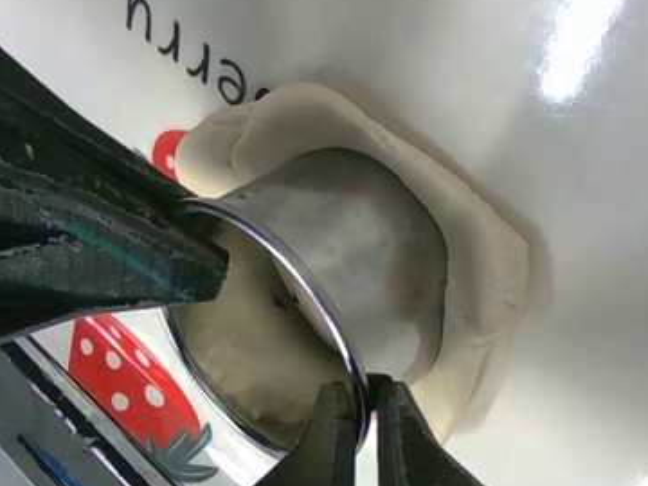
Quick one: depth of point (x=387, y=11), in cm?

In camera coordinates, point (x=387, y=11) has a depth of 13.5 cm.

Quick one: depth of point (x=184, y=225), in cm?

In camera coordinates, point (x=184, y=225) has a depth of 15.3 cm.

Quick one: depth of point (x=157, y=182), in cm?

In camera coordinates, point (x=157, y=182) has a depth of 15.2 cm.

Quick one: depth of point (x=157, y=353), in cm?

In camera coordinates, point (x=157, y=353) has a depth of 26.4 cm.

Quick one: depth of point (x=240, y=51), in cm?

In camera coordinates, point (x=240, y=51) has a depth of 16.7 cm.

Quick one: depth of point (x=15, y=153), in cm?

In camera coordinates, point (x=15, y=153) has a depth of 12.2 cm.

